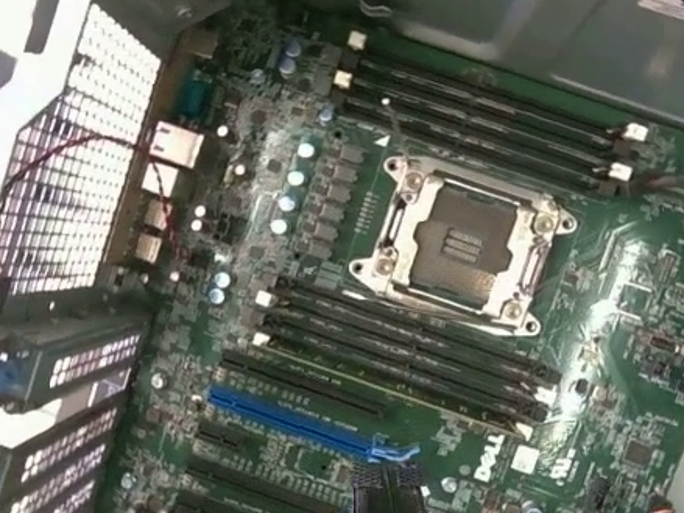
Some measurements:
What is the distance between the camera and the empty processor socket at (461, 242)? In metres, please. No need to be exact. 0.32 m
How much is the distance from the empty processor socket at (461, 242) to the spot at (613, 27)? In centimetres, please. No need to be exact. 12 cm
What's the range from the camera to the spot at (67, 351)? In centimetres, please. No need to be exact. 24 cm
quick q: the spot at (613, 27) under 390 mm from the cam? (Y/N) Y
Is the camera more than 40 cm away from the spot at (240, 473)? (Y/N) N
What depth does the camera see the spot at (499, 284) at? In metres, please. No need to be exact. 0.31 m
